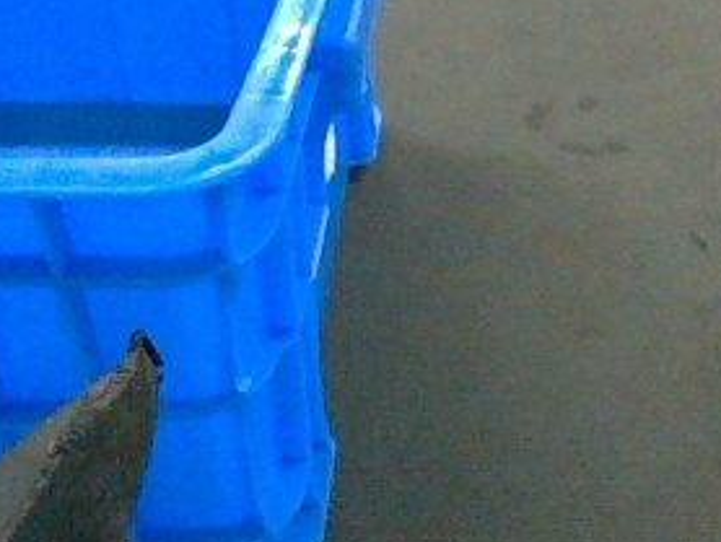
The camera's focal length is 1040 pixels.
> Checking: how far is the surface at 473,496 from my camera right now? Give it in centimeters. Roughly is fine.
~38 centimeters
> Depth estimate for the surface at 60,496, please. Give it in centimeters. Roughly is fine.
~9 centimeters
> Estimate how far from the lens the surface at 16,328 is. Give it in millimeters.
~273 millimeters
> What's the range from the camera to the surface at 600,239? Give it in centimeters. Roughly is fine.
~49 centimeters
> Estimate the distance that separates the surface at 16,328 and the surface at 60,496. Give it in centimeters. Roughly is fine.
~19 centimeters
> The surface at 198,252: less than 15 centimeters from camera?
no
